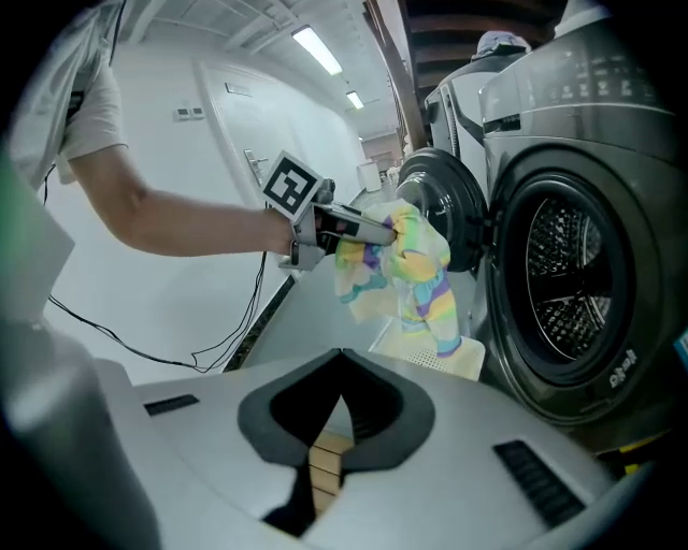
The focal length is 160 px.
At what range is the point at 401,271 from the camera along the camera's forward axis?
8.38 inches

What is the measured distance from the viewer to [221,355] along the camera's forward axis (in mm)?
730

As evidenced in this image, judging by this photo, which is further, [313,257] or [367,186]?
[367,186]

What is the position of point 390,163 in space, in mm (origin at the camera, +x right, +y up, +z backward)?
(1344, 3132, -4122)

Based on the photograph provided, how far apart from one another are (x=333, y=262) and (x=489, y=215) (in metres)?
1.265

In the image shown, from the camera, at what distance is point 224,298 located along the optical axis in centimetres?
81.3

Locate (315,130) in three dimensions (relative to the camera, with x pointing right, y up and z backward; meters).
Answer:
(-0.453, 2.176, -2.014)

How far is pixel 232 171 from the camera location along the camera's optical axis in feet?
2.925

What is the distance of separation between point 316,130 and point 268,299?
2592mm

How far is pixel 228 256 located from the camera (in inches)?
34.09

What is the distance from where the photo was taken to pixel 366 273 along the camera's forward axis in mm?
238

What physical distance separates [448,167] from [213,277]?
3.835 feet

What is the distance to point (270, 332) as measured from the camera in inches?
39.42

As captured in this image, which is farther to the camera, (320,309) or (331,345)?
(320,309)

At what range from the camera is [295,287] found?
53.82 inches

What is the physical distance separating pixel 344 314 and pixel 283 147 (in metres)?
1.722

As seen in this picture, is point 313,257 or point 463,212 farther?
point 463,212

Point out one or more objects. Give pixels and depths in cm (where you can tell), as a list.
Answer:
- basket [430,353]
- cloth [414,269]: 20.5 cm
